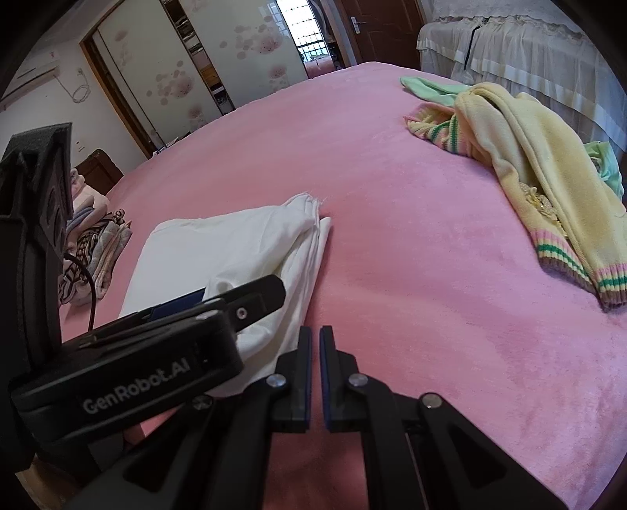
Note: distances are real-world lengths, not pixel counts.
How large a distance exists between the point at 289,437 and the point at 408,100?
1.939 ft

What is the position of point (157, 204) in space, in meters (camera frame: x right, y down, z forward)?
(-0.425, -0.179, 0.531)

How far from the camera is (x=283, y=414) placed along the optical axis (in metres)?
0.06

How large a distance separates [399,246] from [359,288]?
0.167ft

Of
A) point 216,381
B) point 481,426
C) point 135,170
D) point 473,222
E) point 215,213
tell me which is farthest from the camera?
point 135,170

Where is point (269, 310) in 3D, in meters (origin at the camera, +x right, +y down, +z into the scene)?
(-0.022, 0.020, 0.114)

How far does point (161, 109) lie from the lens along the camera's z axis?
151.5cm

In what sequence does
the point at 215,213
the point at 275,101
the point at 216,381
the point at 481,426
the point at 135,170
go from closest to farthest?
1. the point at 216,381
2. the point at 481,426
3. the point at 215,213
4. the point at 275,101
5. the point at 135,170

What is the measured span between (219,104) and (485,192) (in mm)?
2276

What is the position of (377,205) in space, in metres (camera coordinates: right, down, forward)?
(0.064, -0.065, 0.230)

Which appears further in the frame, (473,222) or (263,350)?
(473,222)

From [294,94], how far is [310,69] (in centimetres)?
116.0

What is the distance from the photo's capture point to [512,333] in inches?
4.68

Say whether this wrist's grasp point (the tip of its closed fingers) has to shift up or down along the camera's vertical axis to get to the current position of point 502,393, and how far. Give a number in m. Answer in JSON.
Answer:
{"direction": "down", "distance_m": 0.041}

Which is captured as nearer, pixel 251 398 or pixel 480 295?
pixel 251 398

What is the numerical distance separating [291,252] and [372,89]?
626 millimetres

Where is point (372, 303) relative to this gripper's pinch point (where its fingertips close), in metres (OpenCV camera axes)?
(0.042, -0.012, 0.043)

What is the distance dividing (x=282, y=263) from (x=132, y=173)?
6.189 feet

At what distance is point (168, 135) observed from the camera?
1.75 metres

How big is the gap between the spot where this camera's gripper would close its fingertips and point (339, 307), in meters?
0.05

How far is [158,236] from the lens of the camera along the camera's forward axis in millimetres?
251

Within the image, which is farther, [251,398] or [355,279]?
[355,279]

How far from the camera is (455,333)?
13.7 cm

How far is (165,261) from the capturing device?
21.7 cm

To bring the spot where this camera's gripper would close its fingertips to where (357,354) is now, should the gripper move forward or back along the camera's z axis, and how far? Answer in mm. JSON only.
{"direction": "forward", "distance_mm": 24}

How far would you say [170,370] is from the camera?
0.170ft

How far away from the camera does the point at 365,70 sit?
2.542 feet
